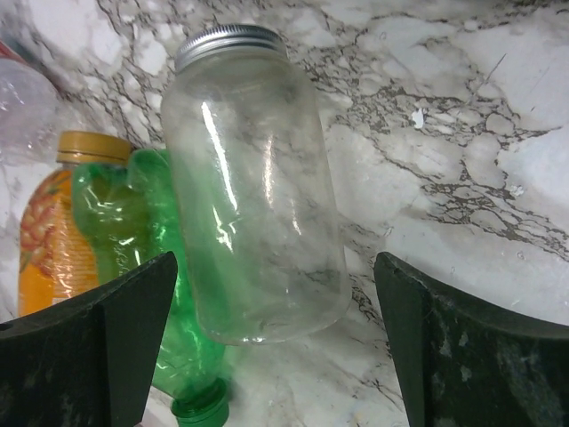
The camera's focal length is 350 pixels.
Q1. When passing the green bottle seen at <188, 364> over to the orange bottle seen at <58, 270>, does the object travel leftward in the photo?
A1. yes

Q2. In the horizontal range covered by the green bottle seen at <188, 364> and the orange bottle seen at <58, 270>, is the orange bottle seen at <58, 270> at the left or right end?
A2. left

